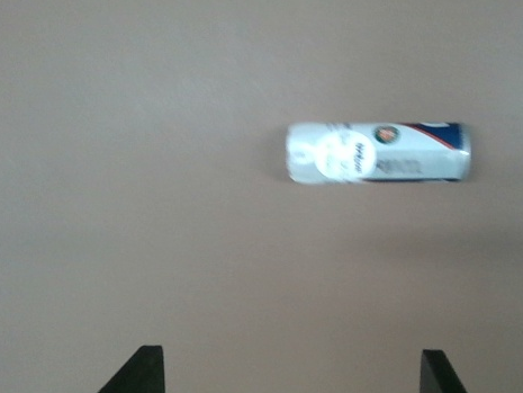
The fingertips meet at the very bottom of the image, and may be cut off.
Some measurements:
The gripper is lined up with the can at pixel (345, 153) once it moves 3.9 centimeters to the right and 9.7 centimeters up.
Counting only the direction the gripper points, the can at pixel (345, 153) is ahead of the jaw tips by 35.9 centimeters.
